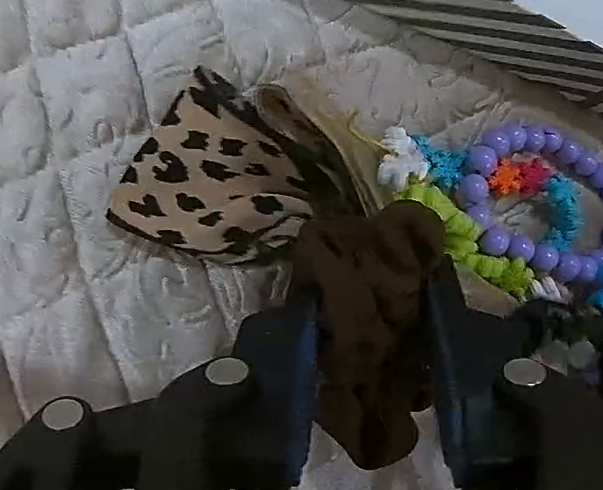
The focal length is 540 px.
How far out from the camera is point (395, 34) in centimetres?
17.5

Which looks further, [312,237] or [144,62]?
[144,62]

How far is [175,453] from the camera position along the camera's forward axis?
0.070 metres

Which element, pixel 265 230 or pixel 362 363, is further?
pixel 265 230

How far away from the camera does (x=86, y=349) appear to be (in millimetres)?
135

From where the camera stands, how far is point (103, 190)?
14.4cm

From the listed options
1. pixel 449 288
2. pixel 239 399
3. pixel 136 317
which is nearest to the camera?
pixel 239 399

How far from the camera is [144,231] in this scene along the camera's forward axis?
139 mm

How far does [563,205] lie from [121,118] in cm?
14.2

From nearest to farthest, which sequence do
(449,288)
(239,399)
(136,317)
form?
(239,399)
(449,288)
(136,317)

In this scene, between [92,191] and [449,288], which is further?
[92,191]

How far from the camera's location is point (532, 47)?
0.155 meters

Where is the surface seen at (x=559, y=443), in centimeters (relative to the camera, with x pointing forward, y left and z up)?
(6.5, -3.4, -2.8)

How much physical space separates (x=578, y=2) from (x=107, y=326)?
222mm

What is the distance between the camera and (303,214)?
0.143m

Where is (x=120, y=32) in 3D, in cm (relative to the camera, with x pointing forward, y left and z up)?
(15.3, 5.8, 6.3)

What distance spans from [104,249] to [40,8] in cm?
8.1

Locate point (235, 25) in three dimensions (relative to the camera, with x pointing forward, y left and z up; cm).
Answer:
(16.2, 2.2, 6.9)

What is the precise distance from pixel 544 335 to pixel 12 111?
16.6 centimetres

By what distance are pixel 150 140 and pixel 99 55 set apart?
3.5cm

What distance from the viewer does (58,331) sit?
13.4cm

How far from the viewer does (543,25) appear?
142 millimetres
